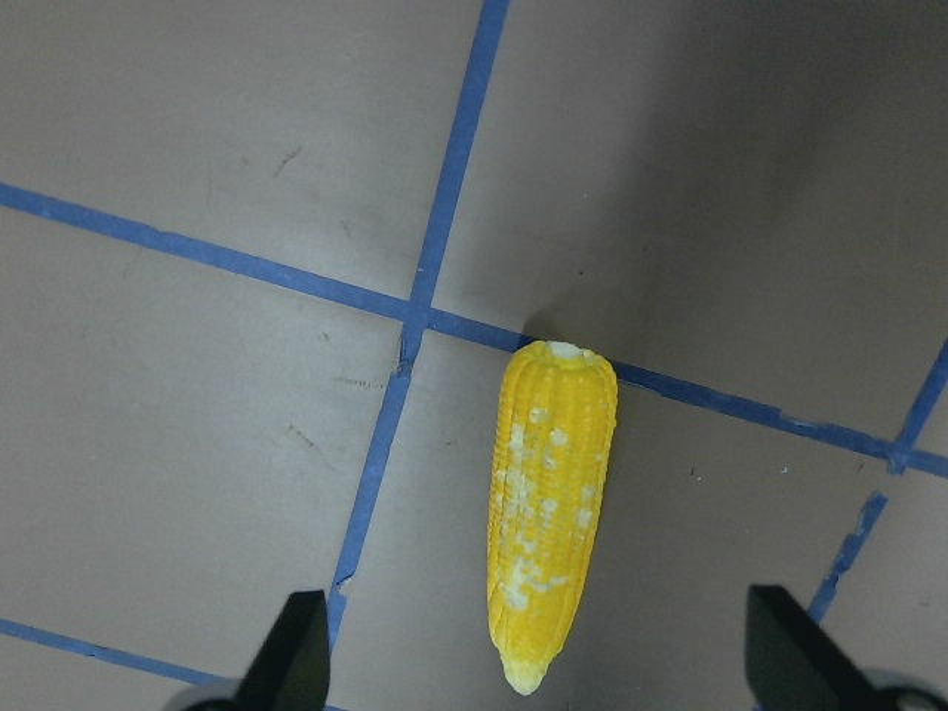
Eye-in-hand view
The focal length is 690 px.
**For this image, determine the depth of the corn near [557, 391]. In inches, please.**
10.1 inches

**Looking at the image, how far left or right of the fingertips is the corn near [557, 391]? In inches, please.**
right by 0.6 inches

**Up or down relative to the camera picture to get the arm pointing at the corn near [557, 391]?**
up

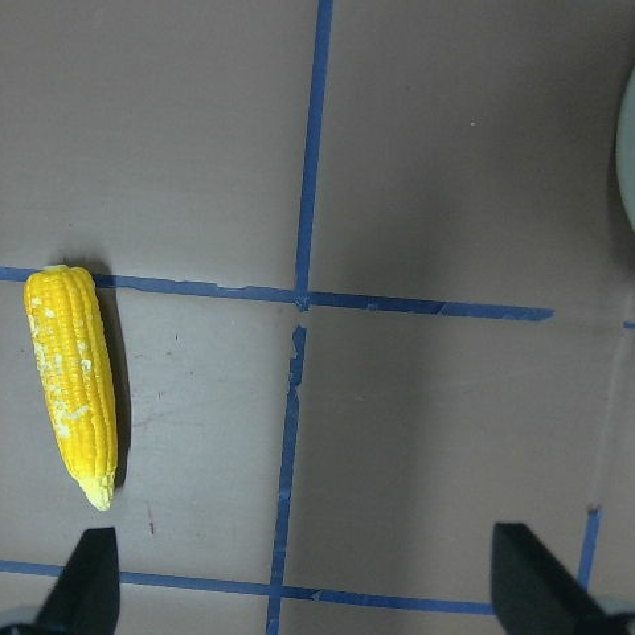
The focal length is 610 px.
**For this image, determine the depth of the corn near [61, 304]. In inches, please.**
16.1 inches

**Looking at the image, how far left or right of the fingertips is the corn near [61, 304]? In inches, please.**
left by 5.6 inches

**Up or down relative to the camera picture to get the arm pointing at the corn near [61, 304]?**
up

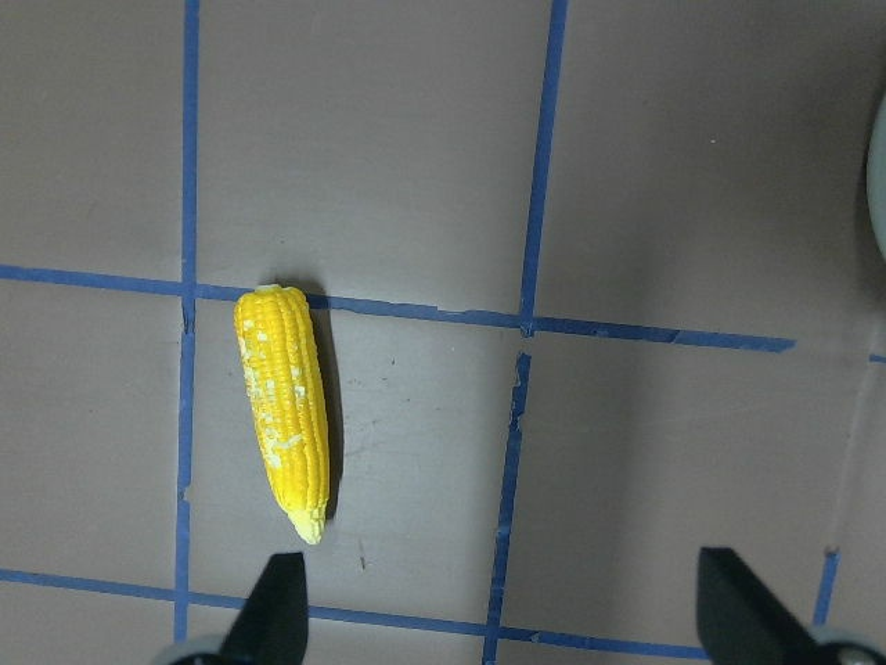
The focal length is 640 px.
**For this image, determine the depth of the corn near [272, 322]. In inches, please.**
15.8 inches

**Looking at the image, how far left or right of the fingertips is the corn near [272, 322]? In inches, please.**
left by 4.9 inches

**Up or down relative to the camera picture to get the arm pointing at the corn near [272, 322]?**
up

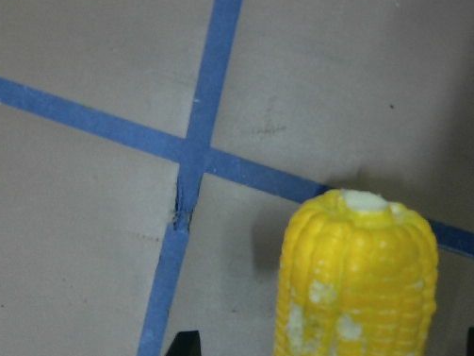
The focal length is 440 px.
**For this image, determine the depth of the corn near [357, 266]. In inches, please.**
4.7 inches

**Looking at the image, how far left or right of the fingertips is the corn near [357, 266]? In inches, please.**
right by 0.2 inches

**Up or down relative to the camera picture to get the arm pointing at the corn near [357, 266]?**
up

